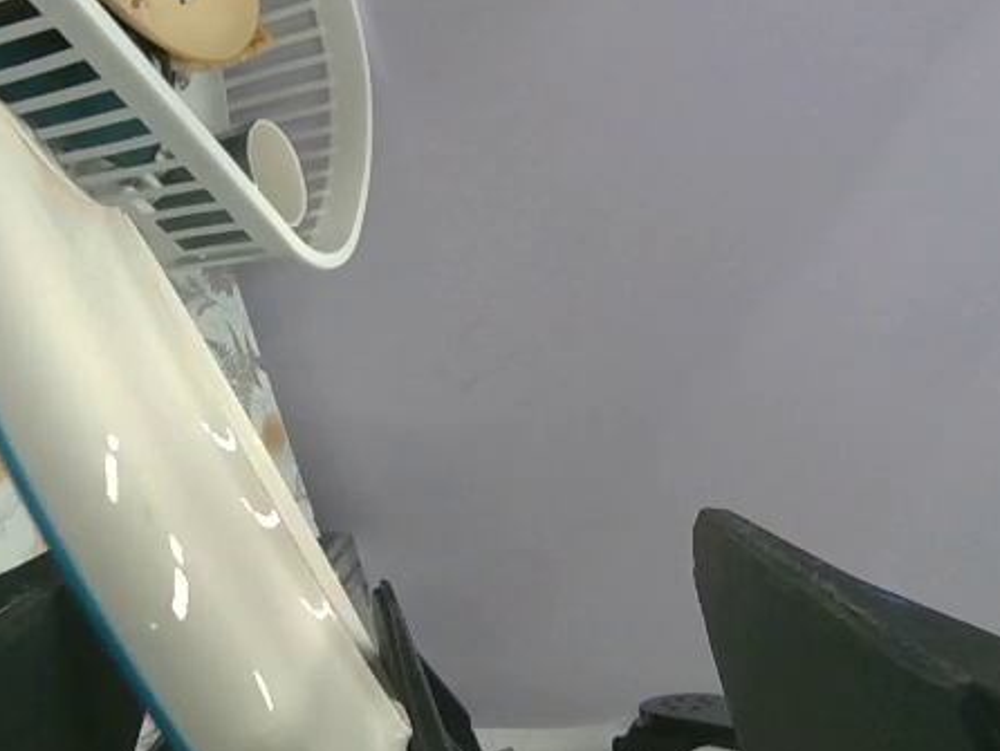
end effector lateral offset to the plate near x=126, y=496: left 37 millimetres
